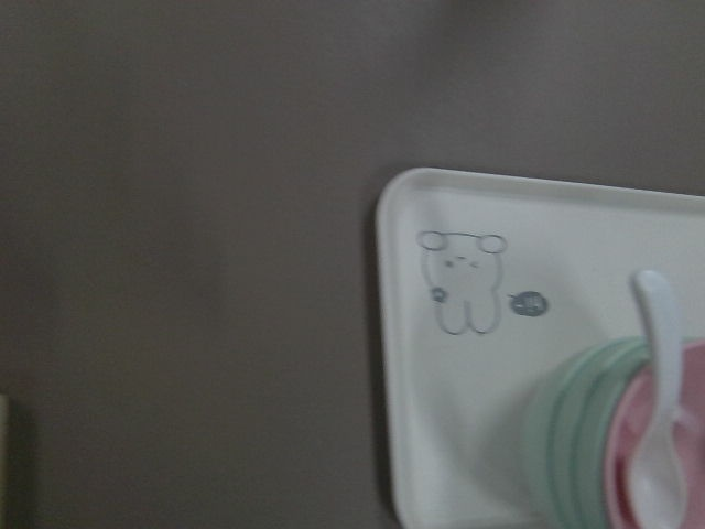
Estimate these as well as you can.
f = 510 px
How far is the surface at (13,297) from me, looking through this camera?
About 25.1 centimeters.
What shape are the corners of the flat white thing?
Rounded
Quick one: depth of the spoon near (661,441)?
It's 23.0 centimeters away.
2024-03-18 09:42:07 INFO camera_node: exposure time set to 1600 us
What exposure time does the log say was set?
The log says the exposure time was set to 1600 us.
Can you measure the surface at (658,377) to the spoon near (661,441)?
3.1 centimeters or so.
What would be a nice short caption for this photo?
Pastel tableware on a cartoon tray
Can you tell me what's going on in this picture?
A white tray with a simple bear-like drawing sits on a dark grey surface, holding a stack of pale green and pink bowls or cups with a white spoon on top.
